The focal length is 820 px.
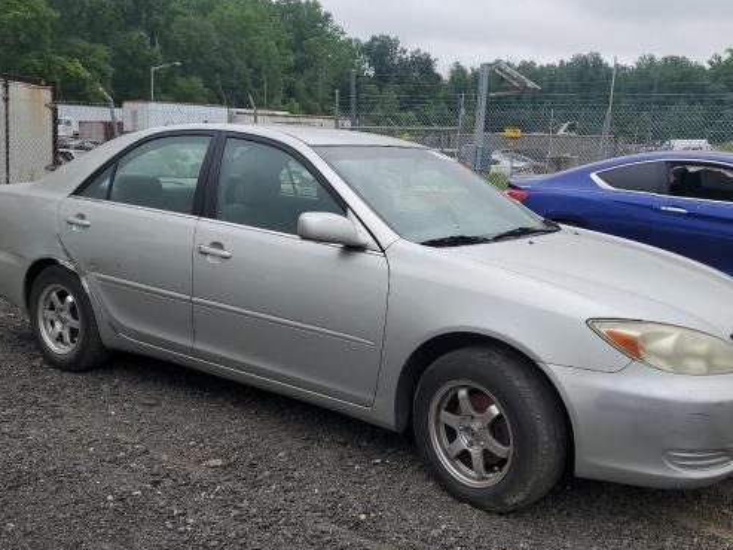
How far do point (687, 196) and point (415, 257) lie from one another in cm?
513

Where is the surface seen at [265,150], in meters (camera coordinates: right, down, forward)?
(-0.52, -0.64, 4.25)

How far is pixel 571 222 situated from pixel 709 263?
4.43 feet

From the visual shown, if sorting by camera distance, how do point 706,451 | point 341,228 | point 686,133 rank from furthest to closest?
1. point 686,133
2. point 341,228
3. point 706,451

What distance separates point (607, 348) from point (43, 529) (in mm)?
2252

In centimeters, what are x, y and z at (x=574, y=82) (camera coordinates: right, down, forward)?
(735, -678, 2912)

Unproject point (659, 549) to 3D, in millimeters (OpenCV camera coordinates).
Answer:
(1126, 1055, 3105)

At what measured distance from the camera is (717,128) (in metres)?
15.7

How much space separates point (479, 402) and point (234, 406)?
1663mm

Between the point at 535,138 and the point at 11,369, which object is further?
the point at 535,138

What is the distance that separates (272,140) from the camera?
4.24 metres

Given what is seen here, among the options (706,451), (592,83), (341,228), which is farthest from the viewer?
(592,83)

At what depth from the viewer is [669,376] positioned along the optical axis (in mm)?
3003

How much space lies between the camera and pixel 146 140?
475 centimetres

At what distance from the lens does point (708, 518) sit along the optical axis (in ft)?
11.0

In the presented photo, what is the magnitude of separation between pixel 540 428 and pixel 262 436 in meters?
1.55

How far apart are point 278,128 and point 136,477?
6.33ft

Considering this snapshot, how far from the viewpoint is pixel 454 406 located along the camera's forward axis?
3429 mm

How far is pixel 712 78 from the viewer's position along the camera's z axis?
22.6 m

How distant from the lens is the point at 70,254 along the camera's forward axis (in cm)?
479

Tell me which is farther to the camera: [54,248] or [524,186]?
[524,186]

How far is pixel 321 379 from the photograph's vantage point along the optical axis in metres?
3.79
